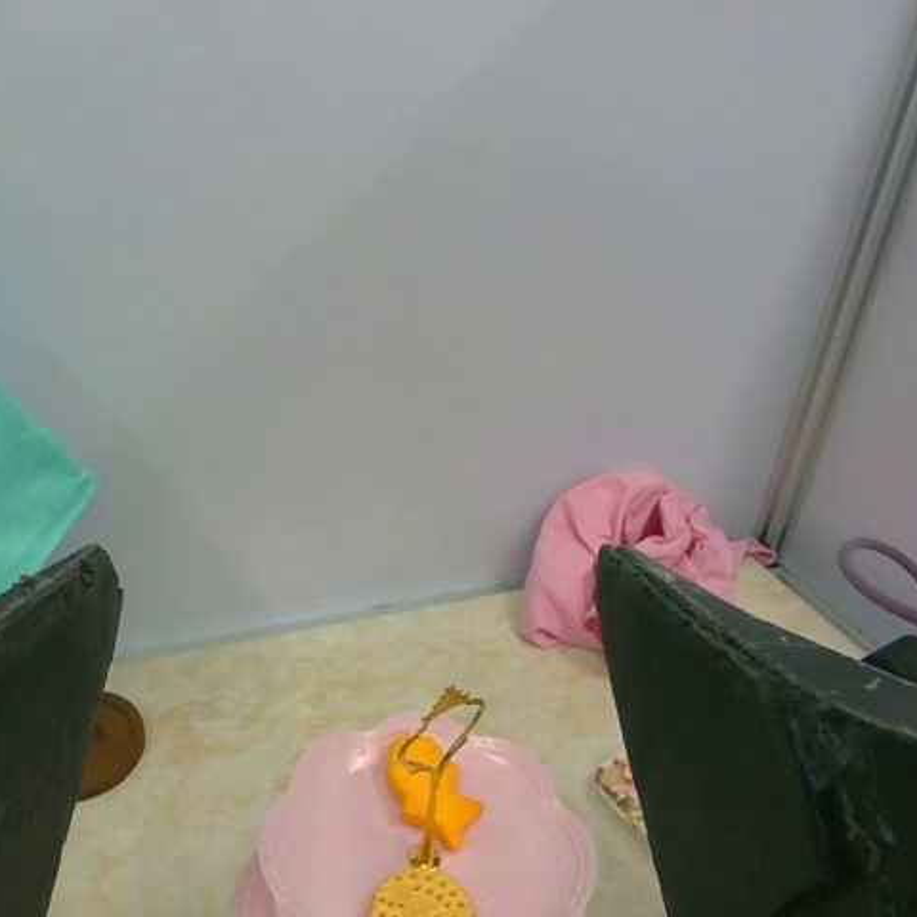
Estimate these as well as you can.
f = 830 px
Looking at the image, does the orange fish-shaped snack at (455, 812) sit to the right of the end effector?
yes

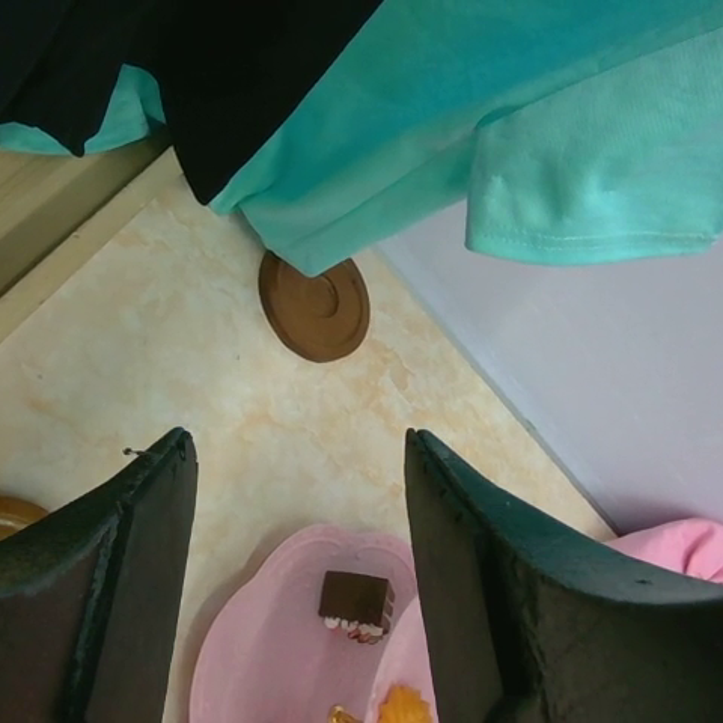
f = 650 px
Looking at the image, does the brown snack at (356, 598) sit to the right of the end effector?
yes

